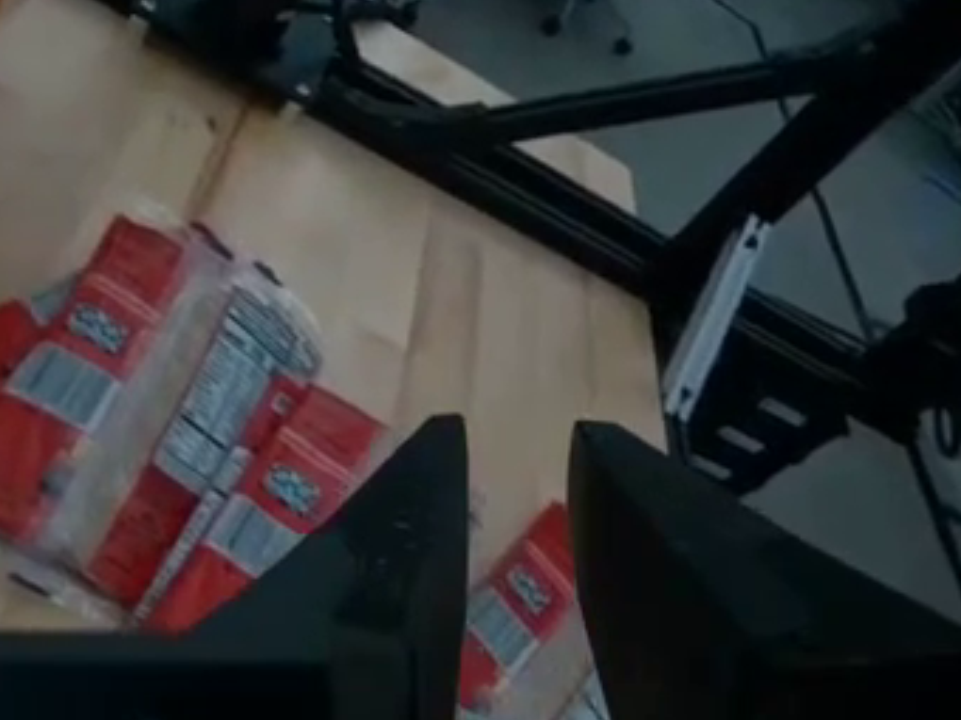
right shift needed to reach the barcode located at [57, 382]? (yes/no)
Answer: no
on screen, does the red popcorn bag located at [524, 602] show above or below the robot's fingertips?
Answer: In the image, the red popcorn bag located at [524, 602] is below the robot's fingertips.
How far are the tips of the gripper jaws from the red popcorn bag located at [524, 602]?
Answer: 34.9 cm in a straight line.
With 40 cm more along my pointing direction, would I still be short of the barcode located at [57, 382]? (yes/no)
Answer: no
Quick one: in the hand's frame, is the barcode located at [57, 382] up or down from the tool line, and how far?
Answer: The up/down offset of the barcode located at [57, 382] from the tool axis, in the gripper's frame, is 9.6 cm down.
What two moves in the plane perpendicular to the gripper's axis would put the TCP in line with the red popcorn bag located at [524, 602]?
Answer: Go 2.7 cm to the right and 22.6 cm down.
